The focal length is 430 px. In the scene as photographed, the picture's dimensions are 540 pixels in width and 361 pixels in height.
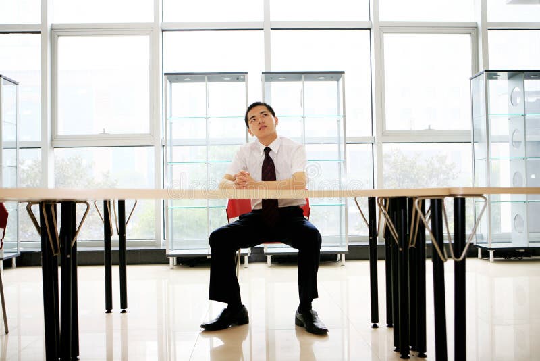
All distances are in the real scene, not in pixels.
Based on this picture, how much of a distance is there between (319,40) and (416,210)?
13.3 ft

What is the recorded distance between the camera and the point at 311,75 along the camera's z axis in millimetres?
4715

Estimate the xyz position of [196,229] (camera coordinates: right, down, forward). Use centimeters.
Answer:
(-80, 53, 466)

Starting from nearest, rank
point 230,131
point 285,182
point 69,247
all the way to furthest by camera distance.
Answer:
1. point 69,247
2. point 285,182
3. point 230,131

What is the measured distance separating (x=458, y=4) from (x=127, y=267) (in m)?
5.14

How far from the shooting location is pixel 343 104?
4668 mm

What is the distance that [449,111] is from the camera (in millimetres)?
5426

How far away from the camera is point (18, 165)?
477cm

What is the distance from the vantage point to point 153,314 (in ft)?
9.27

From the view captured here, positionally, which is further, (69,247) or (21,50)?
(21,50)

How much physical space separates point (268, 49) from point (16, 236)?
358cm

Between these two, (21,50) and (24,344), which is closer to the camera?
(24,344)

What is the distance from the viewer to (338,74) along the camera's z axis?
4691mm

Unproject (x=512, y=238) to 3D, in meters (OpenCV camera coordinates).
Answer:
(2.78, 0.67, 4.93)

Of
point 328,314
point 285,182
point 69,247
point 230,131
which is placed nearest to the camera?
point 69,247

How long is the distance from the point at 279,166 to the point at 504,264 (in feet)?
10.2

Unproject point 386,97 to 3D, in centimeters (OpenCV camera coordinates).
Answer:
(145, -103, 537)

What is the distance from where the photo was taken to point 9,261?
15.7 ft

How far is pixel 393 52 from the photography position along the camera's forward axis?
5.41 m

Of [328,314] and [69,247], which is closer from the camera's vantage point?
[69,247]

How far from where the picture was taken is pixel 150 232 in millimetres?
5305

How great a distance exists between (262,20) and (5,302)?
4023mm

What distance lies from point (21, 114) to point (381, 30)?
4.48 meters
